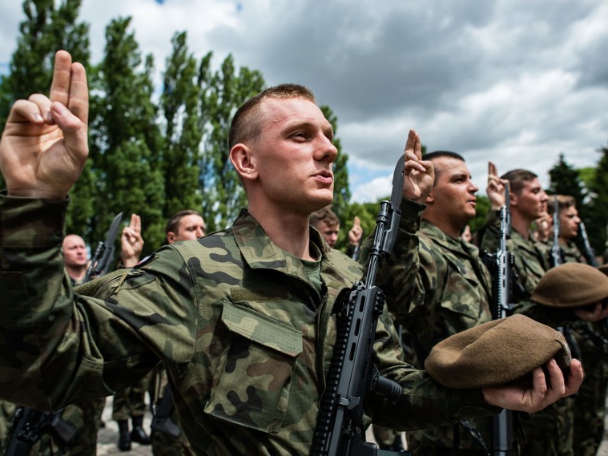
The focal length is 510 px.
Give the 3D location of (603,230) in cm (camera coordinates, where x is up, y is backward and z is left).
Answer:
(-16, -3513, -2049)

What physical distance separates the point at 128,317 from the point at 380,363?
3.47 ft

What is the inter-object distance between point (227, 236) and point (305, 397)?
0.64 meters

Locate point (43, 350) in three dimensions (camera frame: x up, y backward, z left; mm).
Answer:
(-295, -1208, 626)

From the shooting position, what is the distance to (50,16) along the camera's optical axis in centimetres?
1954

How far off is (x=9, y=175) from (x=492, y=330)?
5.19 ft

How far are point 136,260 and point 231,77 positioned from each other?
70.2ft

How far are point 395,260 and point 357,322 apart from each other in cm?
107

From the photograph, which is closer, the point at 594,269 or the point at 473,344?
the point at 473,344

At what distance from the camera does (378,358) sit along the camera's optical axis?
2045 millimetres

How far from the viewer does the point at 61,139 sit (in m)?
1.22

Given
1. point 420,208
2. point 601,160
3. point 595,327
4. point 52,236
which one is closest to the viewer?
point 52,236

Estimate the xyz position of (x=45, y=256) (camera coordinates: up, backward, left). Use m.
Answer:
(-0.07, -1.17, 0.60)

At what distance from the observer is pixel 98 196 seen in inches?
793

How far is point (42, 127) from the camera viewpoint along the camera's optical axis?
3.99 ft

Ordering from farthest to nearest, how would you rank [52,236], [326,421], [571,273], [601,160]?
1. [601,160]
2. [571,273]
3. [326,421]
4. [52,236]

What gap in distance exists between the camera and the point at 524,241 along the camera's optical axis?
17.3 feet

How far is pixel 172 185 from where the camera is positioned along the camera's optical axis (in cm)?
2217

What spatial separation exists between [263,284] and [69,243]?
426 centimetres

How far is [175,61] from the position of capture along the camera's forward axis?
76.5 feet

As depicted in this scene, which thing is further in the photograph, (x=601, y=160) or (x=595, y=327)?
(x=601, y=160)

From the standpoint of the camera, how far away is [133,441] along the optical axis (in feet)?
22.7
